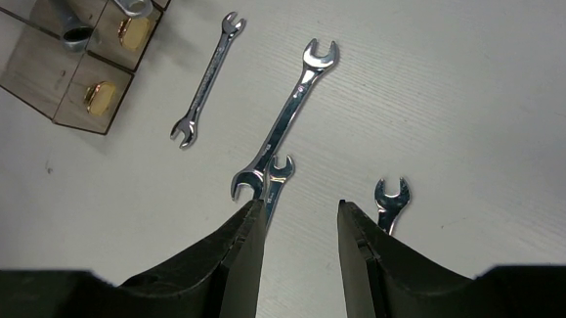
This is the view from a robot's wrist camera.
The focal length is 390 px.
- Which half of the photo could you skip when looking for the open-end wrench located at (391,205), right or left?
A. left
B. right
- A
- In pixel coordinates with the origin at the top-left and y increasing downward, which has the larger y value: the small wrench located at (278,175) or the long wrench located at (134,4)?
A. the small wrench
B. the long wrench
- A
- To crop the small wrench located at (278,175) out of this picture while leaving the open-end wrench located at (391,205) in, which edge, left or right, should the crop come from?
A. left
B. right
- A
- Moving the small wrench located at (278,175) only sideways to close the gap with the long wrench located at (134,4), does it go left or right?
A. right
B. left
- B
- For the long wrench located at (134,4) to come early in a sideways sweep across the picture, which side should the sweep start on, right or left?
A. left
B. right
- A
